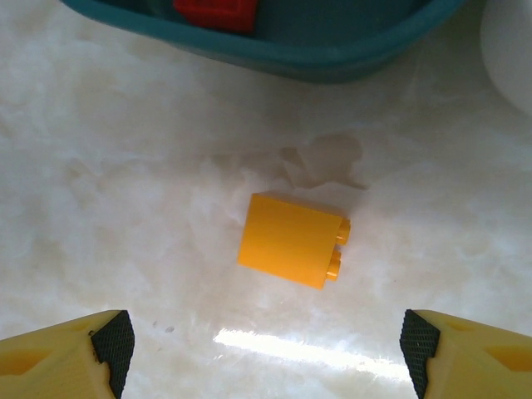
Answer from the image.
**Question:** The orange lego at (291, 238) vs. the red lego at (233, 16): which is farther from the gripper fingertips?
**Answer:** The red lego

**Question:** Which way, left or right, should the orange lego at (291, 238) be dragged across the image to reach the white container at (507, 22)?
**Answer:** Right

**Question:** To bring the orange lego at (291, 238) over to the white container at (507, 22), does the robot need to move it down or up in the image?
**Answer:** Up

